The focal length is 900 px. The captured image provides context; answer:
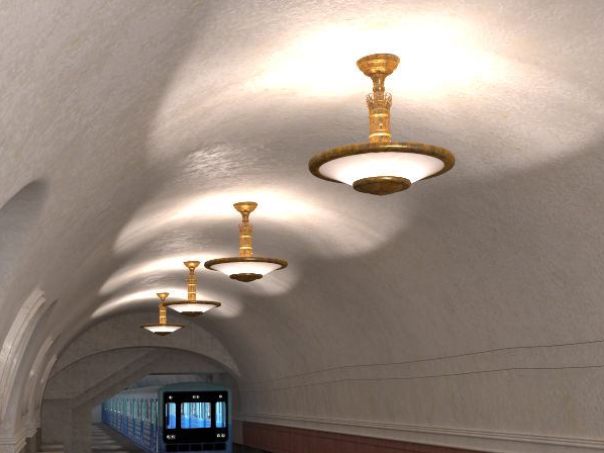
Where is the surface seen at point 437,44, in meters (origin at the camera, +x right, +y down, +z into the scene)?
(0.91, -1.21, 6.05)

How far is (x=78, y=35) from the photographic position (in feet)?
10.9

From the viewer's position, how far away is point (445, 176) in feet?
27.7

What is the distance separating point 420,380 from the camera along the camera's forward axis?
496 inches

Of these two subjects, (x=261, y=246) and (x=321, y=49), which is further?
(x=261, y=246)

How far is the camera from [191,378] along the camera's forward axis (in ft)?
113

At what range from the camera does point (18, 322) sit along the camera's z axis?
23.3 ft

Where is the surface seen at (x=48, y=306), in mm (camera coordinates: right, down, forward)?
(-2823, 897, 9967)

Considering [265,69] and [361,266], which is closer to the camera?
[265,69]

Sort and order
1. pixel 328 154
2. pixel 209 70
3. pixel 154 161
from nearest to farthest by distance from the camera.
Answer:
pixel 209 70 → pixel 328 154 → pixel 154 161

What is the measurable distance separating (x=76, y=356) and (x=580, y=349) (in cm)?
1780

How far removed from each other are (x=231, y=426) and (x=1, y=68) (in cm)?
2435

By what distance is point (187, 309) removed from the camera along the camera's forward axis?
49.7 feet

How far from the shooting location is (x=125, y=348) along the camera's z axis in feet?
81.8

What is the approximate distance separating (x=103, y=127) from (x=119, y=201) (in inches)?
117

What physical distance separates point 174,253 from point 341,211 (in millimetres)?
4448

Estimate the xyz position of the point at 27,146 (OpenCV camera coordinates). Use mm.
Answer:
(-1150, -335, 3782)

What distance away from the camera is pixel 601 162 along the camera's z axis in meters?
6.81

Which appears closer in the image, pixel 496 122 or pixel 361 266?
pixel 496 122

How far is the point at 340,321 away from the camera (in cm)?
1475

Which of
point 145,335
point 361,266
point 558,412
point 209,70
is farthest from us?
point 145,335

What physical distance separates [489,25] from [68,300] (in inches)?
314

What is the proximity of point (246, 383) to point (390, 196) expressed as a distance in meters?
15.3
